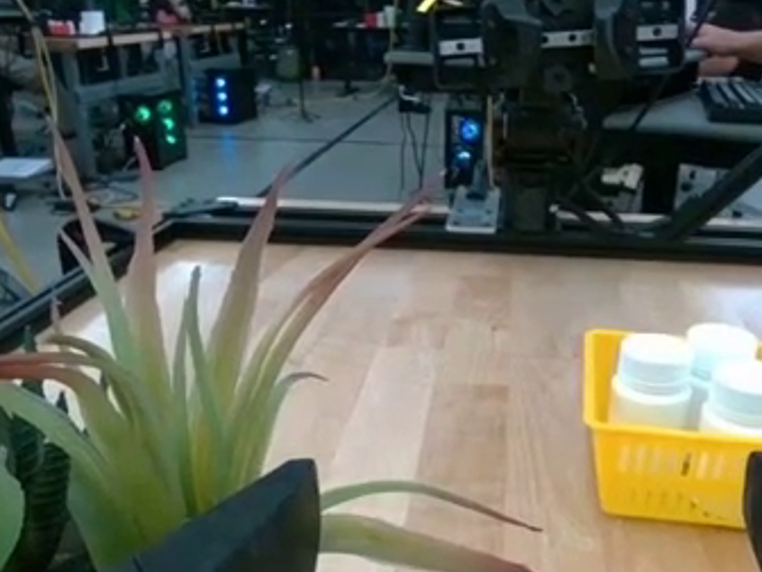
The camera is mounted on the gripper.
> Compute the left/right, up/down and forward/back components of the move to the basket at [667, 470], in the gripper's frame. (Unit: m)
right by 0.086, down by 0.114 and forward by 0.206
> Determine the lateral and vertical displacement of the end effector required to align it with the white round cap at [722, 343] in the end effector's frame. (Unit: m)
right by 0.121 and down by 0.067
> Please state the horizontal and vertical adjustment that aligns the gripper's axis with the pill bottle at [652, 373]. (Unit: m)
right by 0.082 and down by 0.076
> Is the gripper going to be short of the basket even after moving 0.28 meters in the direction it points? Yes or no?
No
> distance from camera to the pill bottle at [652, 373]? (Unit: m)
0.354
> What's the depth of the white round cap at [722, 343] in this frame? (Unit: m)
0.370
